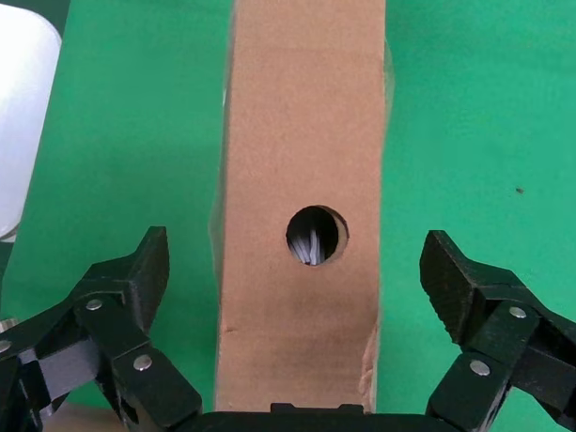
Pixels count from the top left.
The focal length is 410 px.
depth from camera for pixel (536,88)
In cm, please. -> Roughly 42.2 cm
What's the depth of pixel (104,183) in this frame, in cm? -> Roughly 38.9 cm
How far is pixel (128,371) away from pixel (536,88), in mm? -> Roughly 472 mm
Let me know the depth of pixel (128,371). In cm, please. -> Roughly 8.0 cm
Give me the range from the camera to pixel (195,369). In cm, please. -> Roughly 36.3 cm
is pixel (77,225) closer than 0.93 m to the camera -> Yes
